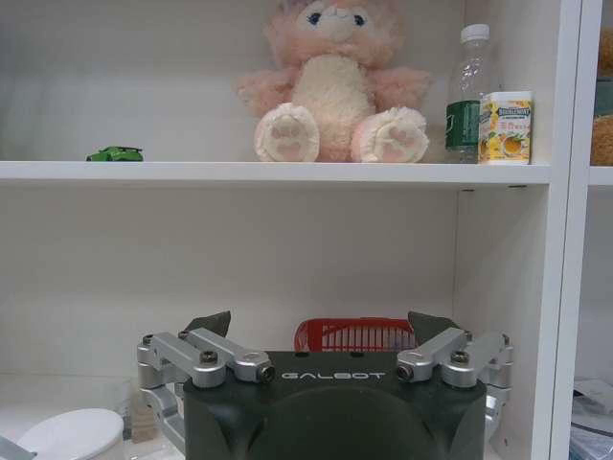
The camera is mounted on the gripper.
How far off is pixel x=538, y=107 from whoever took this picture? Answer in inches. Around 15 in.
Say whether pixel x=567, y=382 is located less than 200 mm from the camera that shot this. Nope
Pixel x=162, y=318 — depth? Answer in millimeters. Its depth is about 636 mm.
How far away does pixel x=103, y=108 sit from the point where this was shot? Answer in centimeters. 61 cm or so.
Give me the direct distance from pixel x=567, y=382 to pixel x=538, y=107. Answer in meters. The distance is about 0.28 m.
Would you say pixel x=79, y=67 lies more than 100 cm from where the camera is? Nope
